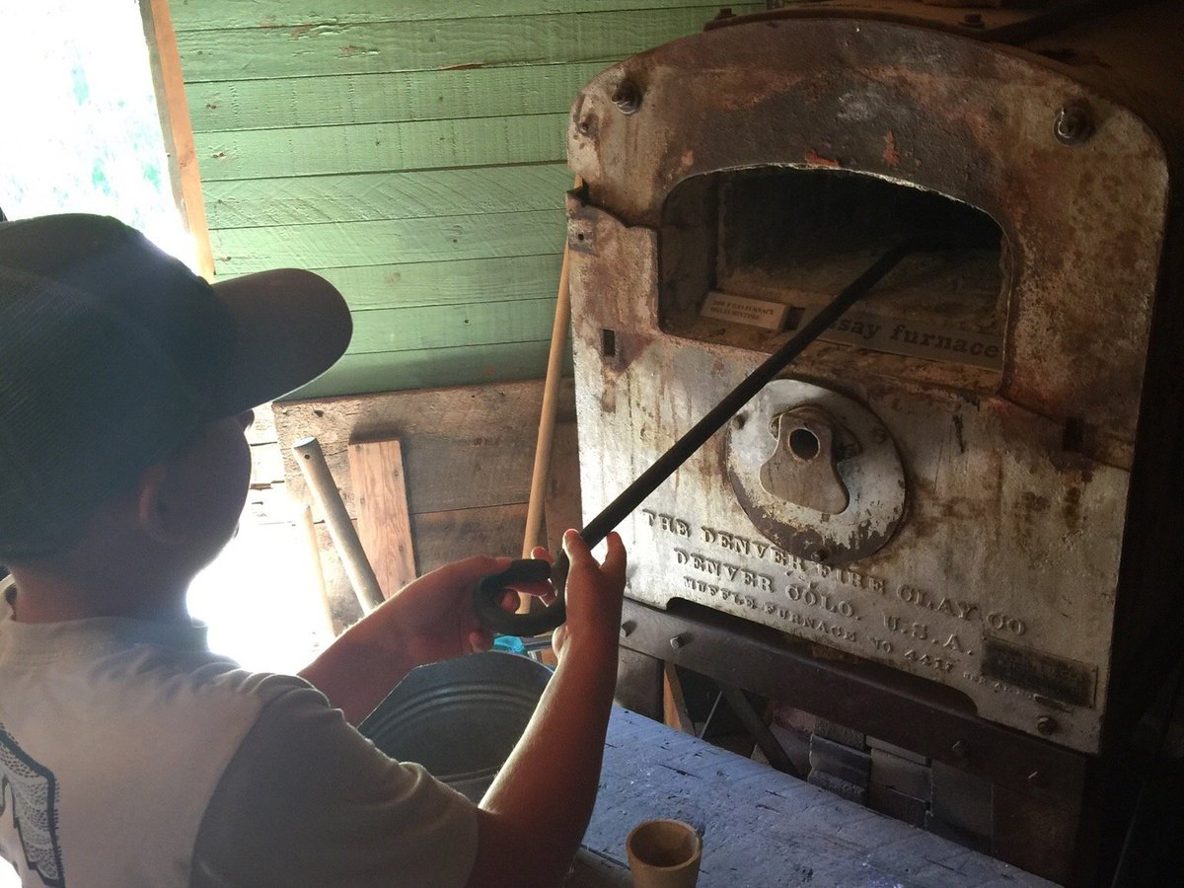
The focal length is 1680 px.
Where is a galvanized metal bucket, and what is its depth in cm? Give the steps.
Position in the image: (460, 717)
Edge pixels: (379, 748), (550, 675)
Size in the image = sqrt((550 - 379)**2 + (748 - 675)**2) = 186 px
True size ~ 23.9 cm
Distance from the camera = focal length * true size / size in the image = 1680 * 23.9 / 186 = 215.9 cm
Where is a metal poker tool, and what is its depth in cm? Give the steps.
Position in the image: (661, 468)
Edge pixels: (486, 628), (927, 244)
Size in the image = sqrt((927 - 486)**2 + (628 - 244)**2) = 585 px
True size ~ 60.1 cm
Distance from the camera = focal length * true size / size in the image = 1680 * 60.1 / 585 = 172.6 cm
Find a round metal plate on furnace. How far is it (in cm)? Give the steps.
Position in the image: (815, 472)
Edge pixels: (751, 403), (881, 545)
Size in the image = sqrt((881 - 751)**2 + (545 - 403)**2) = 193 px
True size ~ 21.9 cm
Distance from the camera = focal length * true size / size in the image = 1680 * 21.9 / 193 = 190.6 cm
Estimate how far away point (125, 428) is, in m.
1.482
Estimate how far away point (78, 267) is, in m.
1.476
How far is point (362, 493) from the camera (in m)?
3.249
